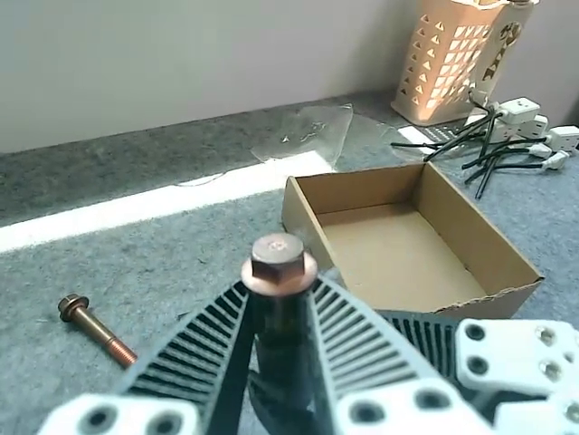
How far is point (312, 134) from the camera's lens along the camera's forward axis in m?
0.496

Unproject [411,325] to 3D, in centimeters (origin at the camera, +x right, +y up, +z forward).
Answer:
(3.8, -3.4, 12.8)

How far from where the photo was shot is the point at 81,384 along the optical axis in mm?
254

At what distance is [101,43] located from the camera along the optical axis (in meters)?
0.399

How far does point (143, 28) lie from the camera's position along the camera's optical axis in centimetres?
41.1

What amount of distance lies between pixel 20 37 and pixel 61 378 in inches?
11.66

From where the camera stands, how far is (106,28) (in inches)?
15.48

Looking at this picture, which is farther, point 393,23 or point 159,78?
point 393,23

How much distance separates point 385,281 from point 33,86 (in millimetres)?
375

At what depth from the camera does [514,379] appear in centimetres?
10.5

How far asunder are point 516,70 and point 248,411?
0.837 meters

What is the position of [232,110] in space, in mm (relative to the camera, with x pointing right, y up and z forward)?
(-74, 138, 527)

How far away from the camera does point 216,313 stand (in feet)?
0.351

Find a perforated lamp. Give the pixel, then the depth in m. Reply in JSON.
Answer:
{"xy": [457, 54], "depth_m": 0.529}

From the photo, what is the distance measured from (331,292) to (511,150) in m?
0.523

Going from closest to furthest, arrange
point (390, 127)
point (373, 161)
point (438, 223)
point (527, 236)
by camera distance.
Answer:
point (438, 223)
point (527, 236)
point (373, 161)
point (390, 127)

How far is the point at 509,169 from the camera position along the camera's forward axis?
0.517m

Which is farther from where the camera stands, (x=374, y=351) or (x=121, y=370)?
(x=121, y=370)
